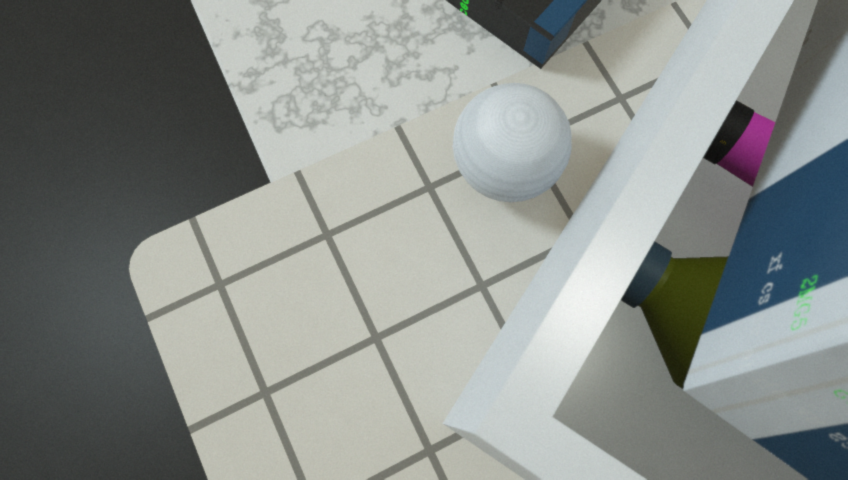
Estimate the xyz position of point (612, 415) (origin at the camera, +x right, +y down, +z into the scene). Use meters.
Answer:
(0.088, 0.082, 0.296)

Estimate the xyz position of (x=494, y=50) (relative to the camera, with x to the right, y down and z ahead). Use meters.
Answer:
(0.039, -0.106, 0.352)

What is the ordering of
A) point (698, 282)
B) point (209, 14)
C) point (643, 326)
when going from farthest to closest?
point (209, 14), point (643, 326), point (698, 282)

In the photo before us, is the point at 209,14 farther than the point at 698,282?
Yes

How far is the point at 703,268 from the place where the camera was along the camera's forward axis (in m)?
0.264

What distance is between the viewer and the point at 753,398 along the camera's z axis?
0.126 metres

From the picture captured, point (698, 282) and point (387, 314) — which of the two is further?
point (387, 314)

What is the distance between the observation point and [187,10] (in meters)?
1.348

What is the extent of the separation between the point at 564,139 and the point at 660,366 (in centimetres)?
11.8

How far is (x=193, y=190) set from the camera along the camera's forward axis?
1.239 meters

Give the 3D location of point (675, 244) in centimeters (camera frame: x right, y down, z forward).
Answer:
(12.7, 0.2, 31.9)

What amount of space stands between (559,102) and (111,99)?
47.37 inches

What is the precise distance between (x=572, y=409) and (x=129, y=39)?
1336 mm

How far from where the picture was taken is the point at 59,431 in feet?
3.663

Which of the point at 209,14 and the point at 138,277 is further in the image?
the point at 209,14

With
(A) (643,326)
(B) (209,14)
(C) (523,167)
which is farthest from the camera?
(B) (209,14)

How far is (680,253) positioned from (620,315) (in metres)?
0.045

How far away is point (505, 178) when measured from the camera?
0.285 m

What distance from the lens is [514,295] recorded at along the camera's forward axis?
1.031 ft

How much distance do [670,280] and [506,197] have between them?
81 millimetres

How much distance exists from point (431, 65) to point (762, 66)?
0.182 meters

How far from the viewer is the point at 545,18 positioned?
1.061 feet

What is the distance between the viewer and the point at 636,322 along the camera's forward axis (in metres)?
0.308
